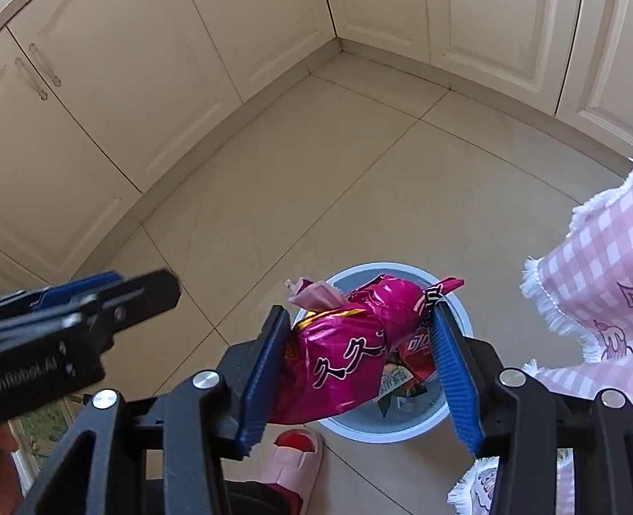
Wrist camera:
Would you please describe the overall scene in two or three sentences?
A black gripper with blue pads holds a shiny, crumpled wrapper above a pale round bin on a beige tiled floor. Cream cabinets line the back of the room, and checked fabric with a fringed edge hangs at the right. A foot in a pink slipper is visible near the bottom.
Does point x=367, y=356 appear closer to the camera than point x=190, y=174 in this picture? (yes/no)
Yes.
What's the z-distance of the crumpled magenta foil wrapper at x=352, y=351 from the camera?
10.6 cm.
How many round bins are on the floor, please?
Just one
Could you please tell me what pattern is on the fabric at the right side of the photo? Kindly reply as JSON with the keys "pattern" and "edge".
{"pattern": "pink and white gingham check", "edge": "white fringe"}
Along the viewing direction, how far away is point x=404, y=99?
99.2 cm.
